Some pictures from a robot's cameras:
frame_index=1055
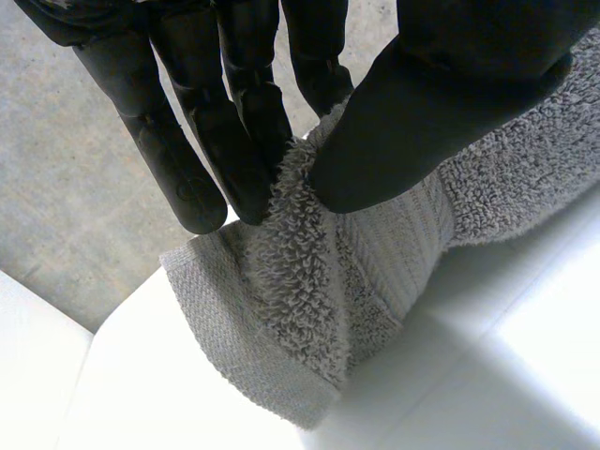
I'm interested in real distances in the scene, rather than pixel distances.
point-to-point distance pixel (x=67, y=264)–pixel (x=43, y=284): 4.9 cm
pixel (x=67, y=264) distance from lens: 59.9 cm
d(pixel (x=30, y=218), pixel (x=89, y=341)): 21.5 cm
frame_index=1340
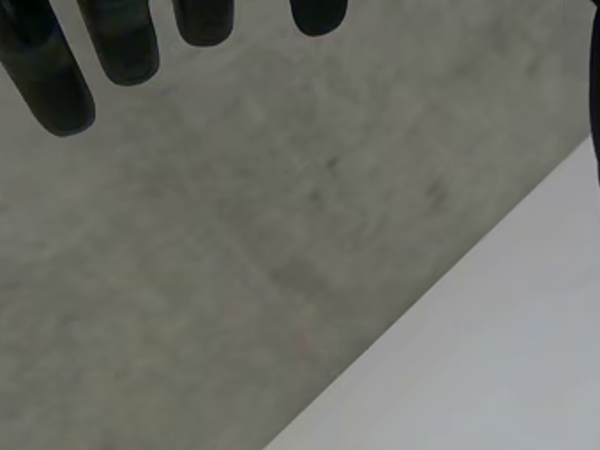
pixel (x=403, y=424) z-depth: 48.7 cm
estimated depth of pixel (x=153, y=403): 62.7 cm
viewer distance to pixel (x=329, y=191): 71.0 cm
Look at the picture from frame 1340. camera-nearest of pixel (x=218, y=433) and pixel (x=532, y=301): pixel (x=532, y=301)
